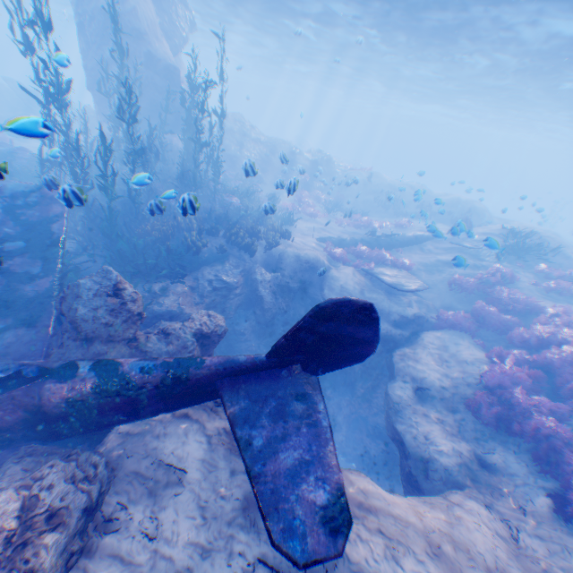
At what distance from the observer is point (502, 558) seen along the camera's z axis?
15.3 ft

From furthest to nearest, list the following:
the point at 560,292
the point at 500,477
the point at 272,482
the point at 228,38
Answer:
the point at 228,38 > the point at 560,292 > the point at 500,477 > the point at 272,482

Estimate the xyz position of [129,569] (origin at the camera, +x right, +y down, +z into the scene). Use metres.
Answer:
(-1.99, 3.60, 3.63)

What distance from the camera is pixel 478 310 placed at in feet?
41.4

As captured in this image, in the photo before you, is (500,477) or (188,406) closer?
(188,406)

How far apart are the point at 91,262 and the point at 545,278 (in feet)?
68.2

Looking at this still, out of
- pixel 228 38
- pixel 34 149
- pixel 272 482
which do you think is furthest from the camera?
pixel 228 38

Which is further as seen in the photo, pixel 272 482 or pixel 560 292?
pixel 560 292

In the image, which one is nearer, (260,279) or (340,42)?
(260,279)

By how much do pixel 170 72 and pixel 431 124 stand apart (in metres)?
72.3

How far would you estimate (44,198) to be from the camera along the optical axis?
8266 millimetres

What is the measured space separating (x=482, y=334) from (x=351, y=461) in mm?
8858

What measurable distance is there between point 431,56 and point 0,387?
3235 centimetres

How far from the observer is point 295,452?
379cm

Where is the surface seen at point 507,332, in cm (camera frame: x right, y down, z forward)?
(906, 189, 1176)

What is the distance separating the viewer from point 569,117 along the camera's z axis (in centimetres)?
3234

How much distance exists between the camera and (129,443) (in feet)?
16.0

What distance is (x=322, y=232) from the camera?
19266mm

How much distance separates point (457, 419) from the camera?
888 centimetres

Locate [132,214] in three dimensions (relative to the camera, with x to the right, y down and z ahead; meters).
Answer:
(-6.79, -3.19, 12.67)

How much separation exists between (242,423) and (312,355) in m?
1.64

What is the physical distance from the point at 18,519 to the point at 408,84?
4555 cm

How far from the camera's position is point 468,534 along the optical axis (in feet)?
15.6
